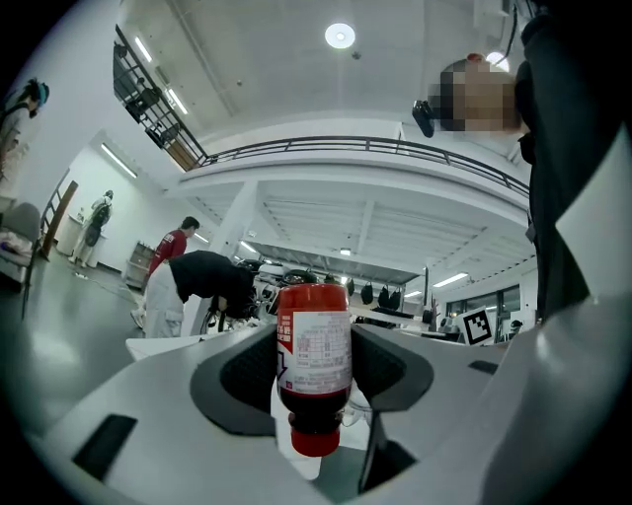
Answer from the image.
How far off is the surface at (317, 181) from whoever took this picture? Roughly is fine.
1.6 meters.
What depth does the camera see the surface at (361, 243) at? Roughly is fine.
2.7 meters.
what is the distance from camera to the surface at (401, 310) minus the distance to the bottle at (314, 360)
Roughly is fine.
1.4 meters.
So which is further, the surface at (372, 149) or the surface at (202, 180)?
The surface at (202, 180).
